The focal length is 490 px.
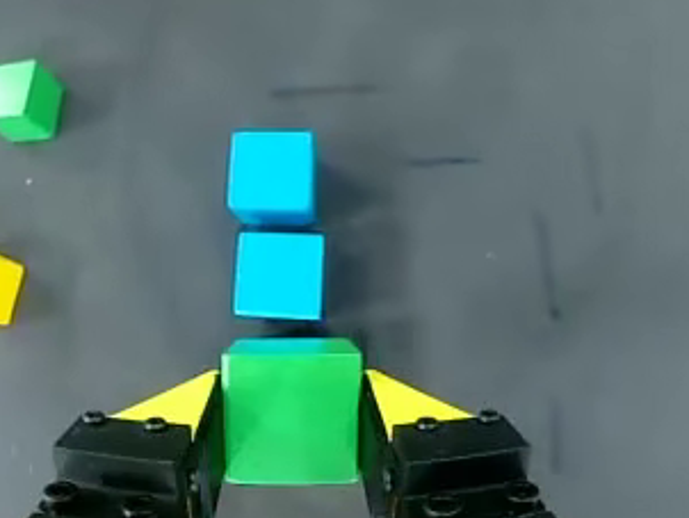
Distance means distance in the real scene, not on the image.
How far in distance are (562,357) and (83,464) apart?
19.0cm

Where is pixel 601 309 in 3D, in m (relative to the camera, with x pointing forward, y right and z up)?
(0.198, 0.117, -0.026)

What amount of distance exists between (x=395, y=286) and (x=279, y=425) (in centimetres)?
10.7

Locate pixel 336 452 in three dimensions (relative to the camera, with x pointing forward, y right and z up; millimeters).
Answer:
(100, -1, -43)

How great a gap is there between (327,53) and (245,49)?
0.04 m

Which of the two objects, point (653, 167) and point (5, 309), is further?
point (653, 167)

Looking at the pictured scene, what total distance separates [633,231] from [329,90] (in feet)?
0.53

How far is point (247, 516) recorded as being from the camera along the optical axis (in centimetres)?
18.2

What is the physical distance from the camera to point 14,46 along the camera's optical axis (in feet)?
0.68

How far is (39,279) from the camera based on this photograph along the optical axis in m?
0.19

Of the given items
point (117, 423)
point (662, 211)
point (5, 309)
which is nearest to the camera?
point (117, 423)

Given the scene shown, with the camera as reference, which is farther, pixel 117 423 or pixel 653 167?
pixel 653 167

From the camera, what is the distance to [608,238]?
20.3 centimetres

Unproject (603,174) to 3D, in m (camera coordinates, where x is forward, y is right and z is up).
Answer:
(0.207, 0.126, 0.037)

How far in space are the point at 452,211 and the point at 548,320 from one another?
6.5 centimetres

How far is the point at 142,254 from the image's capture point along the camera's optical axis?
0.642 feet

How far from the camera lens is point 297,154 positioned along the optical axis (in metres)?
0.17

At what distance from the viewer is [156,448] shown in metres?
0.07

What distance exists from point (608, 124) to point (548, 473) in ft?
0.55

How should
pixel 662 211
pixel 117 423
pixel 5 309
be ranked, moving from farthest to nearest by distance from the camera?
1. pixel 662 211
2. pixel 5 309
3. pixel 117 423

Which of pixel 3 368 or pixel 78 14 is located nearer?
pixel 3 368

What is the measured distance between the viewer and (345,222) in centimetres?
20.1

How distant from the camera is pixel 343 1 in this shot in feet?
0.71
